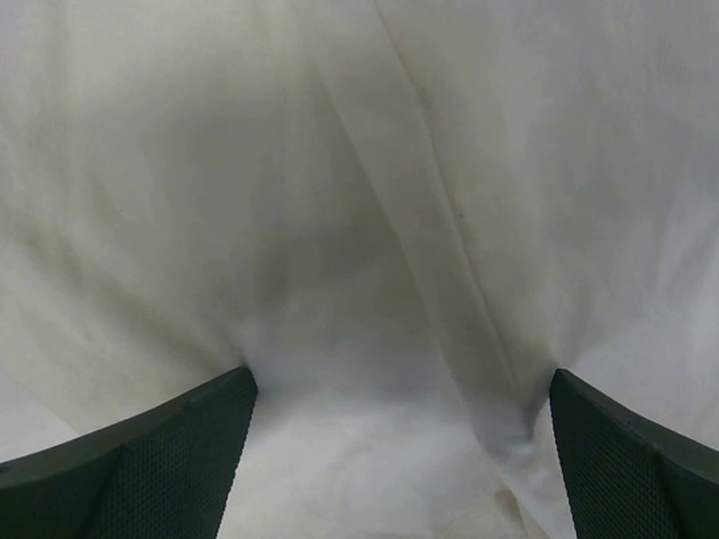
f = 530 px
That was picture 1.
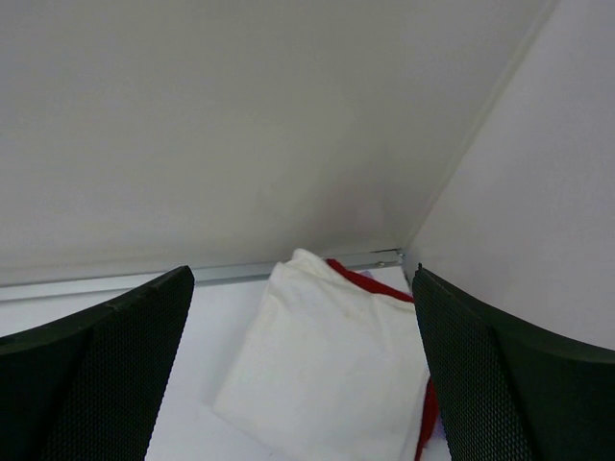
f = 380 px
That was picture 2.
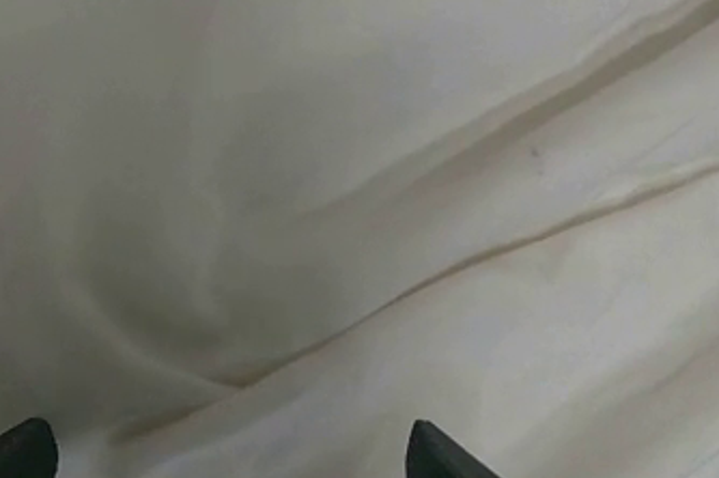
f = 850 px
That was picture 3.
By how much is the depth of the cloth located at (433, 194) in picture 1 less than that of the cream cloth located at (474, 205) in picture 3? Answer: 0.075 m
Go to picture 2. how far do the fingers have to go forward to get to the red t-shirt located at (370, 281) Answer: 0.208 m
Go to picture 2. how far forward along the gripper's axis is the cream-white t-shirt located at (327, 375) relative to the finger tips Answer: 0.066 m
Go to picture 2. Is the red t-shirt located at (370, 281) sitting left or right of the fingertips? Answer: Right
